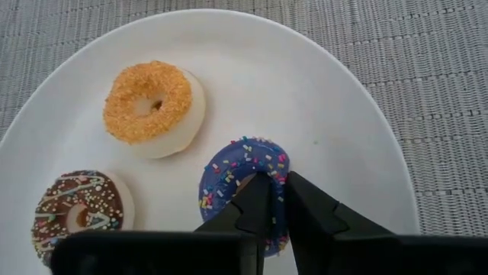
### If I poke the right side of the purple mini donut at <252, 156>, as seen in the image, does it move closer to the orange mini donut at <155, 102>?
yes

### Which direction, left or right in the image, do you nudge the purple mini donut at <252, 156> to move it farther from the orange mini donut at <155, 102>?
right

